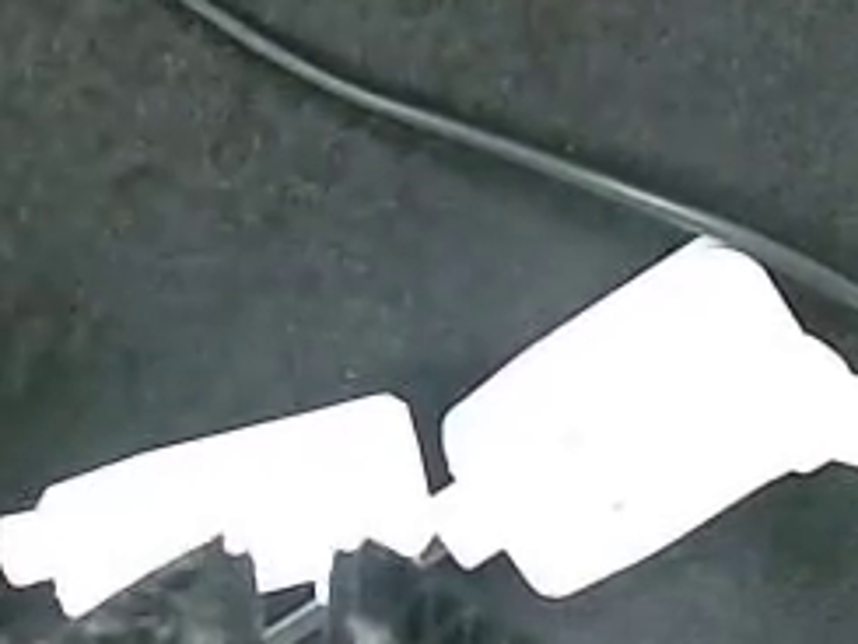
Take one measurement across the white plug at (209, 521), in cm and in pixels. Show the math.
Real size ≈ 5.8 cm
Edges: (4, 571), (423, 470)
Size in the image = √((423 - 4)² + (571 - 470)²) = 431 px
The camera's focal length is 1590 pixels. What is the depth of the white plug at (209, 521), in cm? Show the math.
Distance = focal length × real size / size in the image = 1590 × 5.8 / 431 = 21.4 cm
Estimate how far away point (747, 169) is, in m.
0.221
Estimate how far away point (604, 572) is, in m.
0.220
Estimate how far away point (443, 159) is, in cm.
21.9
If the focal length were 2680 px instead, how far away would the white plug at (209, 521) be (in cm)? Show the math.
Distance = focal length × real size / size in the image = 2680 × 5.8 / 431 = 36.1 cm
